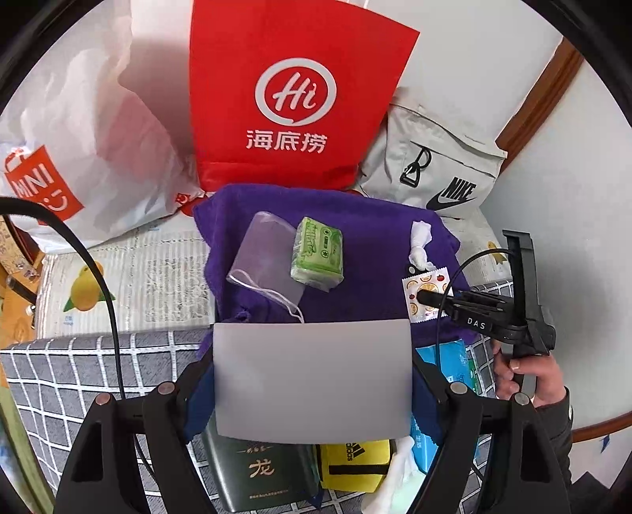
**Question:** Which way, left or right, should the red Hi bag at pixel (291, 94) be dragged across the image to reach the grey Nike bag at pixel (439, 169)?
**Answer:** right

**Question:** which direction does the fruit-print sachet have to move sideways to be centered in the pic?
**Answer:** left

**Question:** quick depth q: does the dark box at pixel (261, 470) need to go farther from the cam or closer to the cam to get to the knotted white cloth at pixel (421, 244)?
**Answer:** farther

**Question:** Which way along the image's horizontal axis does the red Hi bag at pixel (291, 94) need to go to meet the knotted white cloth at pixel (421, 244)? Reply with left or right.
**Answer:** right

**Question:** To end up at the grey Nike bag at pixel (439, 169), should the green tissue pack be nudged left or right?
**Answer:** right

